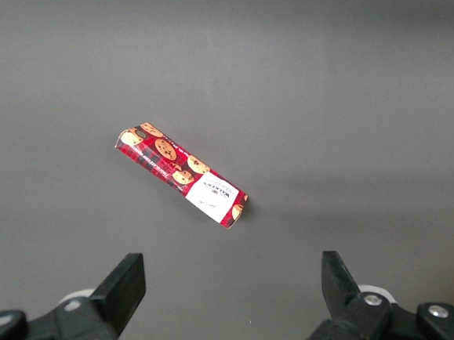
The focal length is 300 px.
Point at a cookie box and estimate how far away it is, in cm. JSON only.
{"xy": [143, 143], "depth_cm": 48.9}
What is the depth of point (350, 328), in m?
0.082
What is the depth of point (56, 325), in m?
0.090
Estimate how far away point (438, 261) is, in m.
0.586
